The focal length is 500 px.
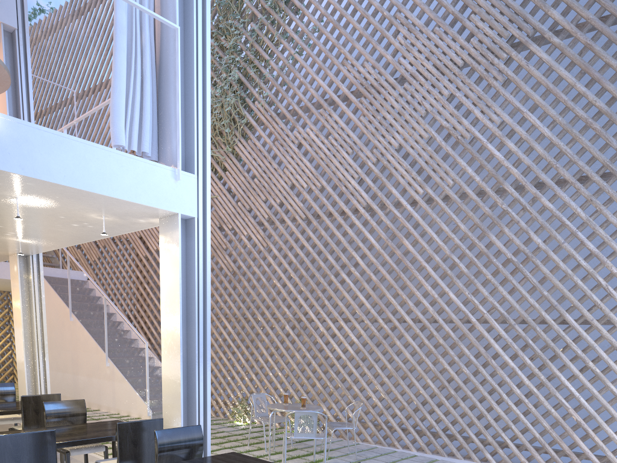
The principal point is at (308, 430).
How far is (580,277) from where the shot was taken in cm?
371

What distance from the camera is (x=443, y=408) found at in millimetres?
4583

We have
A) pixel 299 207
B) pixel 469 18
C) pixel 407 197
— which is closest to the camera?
pixel 469 18

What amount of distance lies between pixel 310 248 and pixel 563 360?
6.51ft

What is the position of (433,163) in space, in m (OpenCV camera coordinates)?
(0.79, -1.70, 3.15)

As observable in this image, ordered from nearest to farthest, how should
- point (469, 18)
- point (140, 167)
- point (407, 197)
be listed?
point (140, 167)
point (469, 18)
point (407, 197)

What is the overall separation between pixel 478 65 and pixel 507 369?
215cm

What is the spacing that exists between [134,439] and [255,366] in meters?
2.44

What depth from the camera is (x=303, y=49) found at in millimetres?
3594

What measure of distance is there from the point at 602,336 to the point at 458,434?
997 millimetres

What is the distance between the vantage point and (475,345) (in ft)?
10.3

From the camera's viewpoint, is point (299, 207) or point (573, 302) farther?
point (299, 207)

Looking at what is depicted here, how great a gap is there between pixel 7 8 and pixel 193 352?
2696 mm

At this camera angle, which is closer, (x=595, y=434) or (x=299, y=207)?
(x=595, y=434)

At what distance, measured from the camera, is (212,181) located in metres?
4.27

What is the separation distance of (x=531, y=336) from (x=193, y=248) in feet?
9.73

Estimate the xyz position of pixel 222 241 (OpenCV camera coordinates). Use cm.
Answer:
(-75, -164, 430)

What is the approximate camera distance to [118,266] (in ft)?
17.4

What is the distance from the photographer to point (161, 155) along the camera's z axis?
6.72 feet

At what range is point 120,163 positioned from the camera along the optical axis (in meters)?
1.81

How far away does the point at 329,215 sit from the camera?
12.4 feet

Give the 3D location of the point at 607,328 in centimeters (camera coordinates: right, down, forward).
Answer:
(219, -75, 363)
